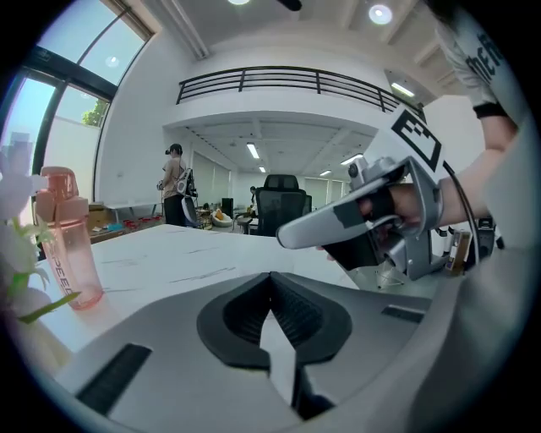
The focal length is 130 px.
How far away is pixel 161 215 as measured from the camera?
188.3cm

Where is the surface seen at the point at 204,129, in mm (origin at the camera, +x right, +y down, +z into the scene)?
(-1591, -2062, 2651)

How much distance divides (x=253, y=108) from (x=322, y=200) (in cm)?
410.8

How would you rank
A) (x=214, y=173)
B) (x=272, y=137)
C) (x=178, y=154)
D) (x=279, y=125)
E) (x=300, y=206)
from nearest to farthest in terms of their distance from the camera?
1. (x=300, y=206)
2. (x=178, y=154)
3. (x=279, y=125)
4. (x=272, y=137)
5. (x=214, y=173)

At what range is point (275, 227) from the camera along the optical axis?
48.01 inches

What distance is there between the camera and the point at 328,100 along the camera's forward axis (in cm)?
158.4

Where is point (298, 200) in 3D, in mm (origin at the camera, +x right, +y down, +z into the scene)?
(292, -123, 1225)

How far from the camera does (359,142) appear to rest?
2.63 meters

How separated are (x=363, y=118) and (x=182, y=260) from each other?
110.90 inches

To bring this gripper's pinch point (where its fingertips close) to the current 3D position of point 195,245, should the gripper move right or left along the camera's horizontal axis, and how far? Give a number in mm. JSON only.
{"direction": "left", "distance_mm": 232}

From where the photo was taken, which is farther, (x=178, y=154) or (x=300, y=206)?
(x=178, y=154)

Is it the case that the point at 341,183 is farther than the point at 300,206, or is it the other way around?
the point at 341,183

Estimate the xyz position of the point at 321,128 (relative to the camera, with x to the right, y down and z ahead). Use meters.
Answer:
(1.149, -1.847, 2.372)

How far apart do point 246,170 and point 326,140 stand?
10.193 ft

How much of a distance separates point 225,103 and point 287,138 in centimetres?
184.1

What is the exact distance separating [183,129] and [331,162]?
478.0 centimetres

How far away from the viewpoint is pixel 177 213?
1.75m

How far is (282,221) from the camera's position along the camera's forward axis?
4.011 feet

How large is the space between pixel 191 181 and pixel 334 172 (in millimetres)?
4801

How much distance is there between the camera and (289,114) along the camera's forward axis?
1.75m

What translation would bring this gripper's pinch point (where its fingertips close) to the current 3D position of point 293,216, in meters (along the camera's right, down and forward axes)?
(0.233, -0.019, 1.114)

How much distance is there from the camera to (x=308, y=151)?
149.87 inches

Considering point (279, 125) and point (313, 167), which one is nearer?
point (279, 125)

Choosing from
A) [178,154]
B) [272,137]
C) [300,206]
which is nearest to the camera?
[300,206]

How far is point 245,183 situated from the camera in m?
4.94

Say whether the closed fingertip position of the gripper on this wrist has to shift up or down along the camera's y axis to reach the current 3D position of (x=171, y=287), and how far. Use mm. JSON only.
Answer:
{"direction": "down", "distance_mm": 75}

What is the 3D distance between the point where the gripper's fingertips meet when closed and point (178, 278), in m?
0.21
